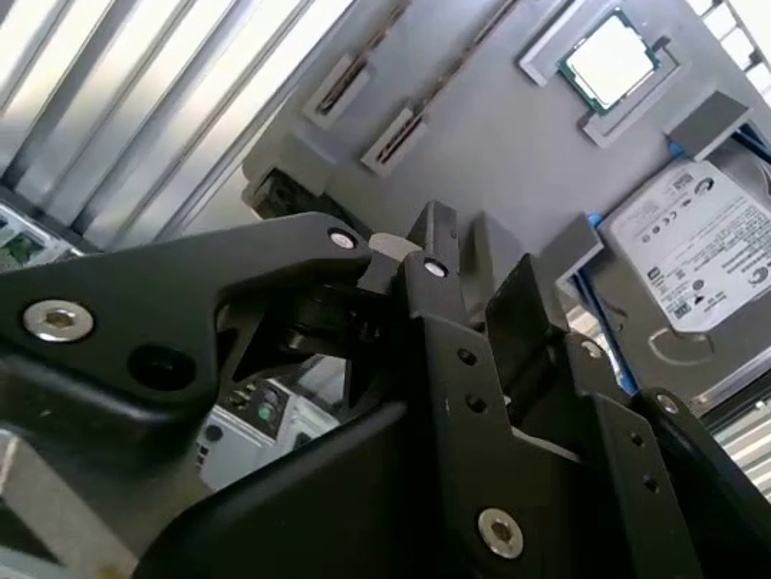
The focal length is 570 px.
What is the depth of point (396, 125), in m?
0.277
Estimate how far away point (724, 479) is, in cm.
9.7
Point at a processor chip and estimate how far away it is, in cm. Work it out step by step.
Pixel: (610, 63)
Opposite edges: (579, 90), (641, 37)
Size in pixels = sqrt((641 - 579)^2 + (90 - 37)^2) = 82 px
Physical size ≈ 3.7 cm
Distance from the camera = focal length * physical size / size in pixels = 570 * 3.7 / 82 = 25.7 cm
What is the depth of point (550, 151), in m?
0.306
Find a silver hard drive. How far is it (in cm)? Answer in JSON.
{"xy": [728, 269], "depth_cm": 23.1}
